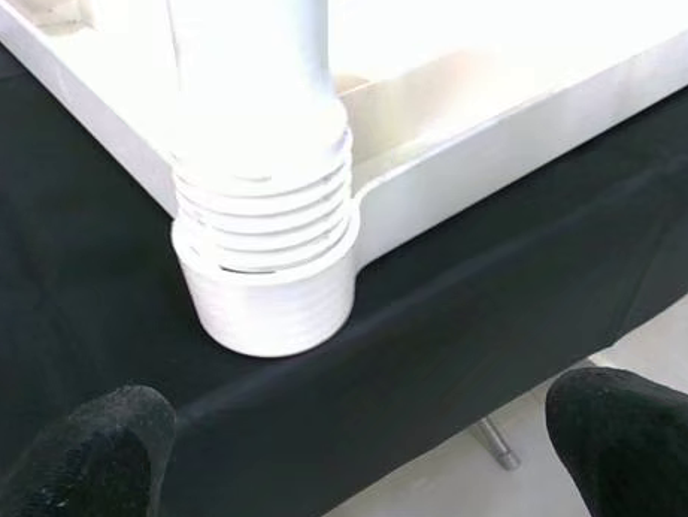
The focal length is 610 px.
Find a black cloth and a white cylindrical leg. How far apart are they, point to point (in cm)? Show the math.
Black cloth: pixel (36, 296), depth ~ 24.3 cm
White cylindrical leg: pixel (267, 218), depth ~ 17.3 cm
Gap in the image plane ~ 10.1 cm
Depth gap = 24.3 - 17.3 = 7.0 cm
Straight-line distance = sqrt(gap in the image plane**2 + depth gap**2) = sqrt(10.1**2 + 7.0**2) = 12.3 cm
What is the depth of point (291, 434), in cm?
23.8
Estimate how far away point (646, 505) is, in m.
0.076
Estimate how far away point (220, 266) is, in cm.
18.9
